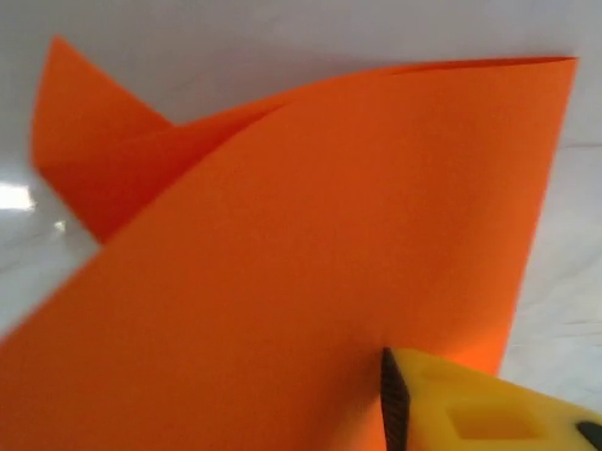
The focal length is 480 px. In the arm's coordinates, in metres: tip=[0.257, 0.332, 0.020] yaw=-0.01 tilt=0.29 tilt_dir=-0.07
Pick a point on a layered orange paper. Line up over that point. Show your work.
Layered orange paper: at (297, 232)
Where the gripper would land: (333, 372)
Offset right in the image ≈ -0.005 m
Offset up in the image ≈ 0.033 m
Image right, in the arm's axes = (cos(yaw), sin(yaw)) = (cos(-0.01), sin(-0.01)) = (1.000, -0.010)
Image up, in the arm's axes = (-sin(yaw), cos(yaw)) = (0.010, 1.000)
Move = offset right × image right + offset up × image up = -0.005 × (1.000, -0.010) + 0.033 × (0.010, 1.000) = (-0.005, 0.033) m
New position = tip + move = (0.257, 0.332) + (-0.005, 0.033) = (0.252, 0.365) m
Length of the move = √((-0.005)² + 0.033²) = 0.033 m
Already lined up (within 0.02 m)? 0.033 ≥ 0.02, so no
